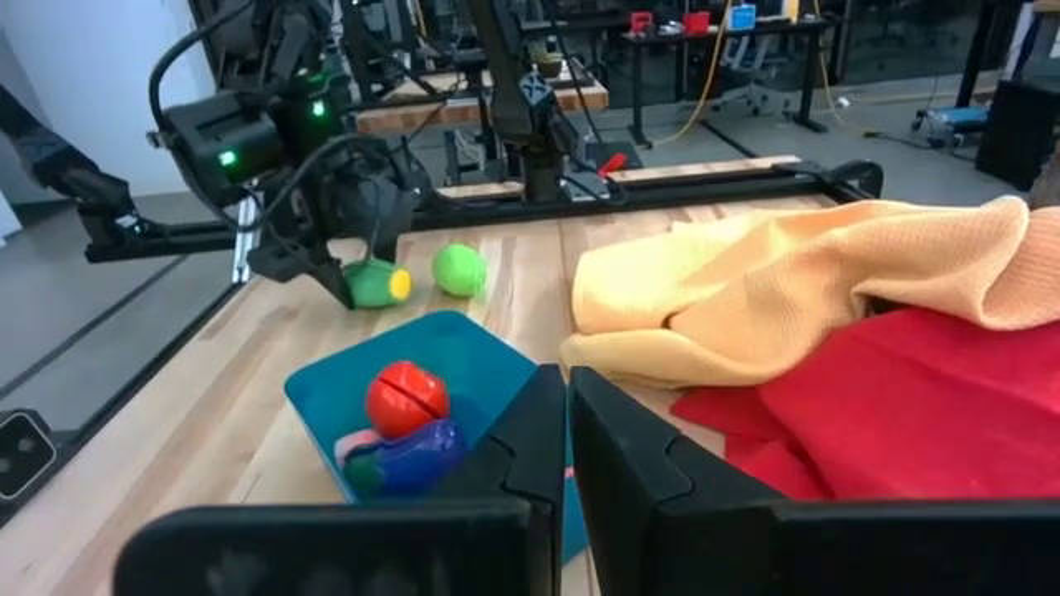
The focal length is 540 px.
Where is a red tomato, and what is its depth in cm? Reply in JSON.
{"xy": [406, 403], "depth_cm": 32.9}
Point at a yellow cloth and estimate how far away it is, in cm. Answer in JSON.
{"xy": [708, 300], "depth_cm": 37.3}
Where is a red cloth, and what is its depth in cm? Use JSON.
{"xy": [911, 414], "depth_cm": 24.3}
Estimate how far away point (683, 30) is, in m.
3.893
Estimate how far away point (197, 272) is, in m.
2.945
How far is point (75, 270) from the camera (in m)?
3.138
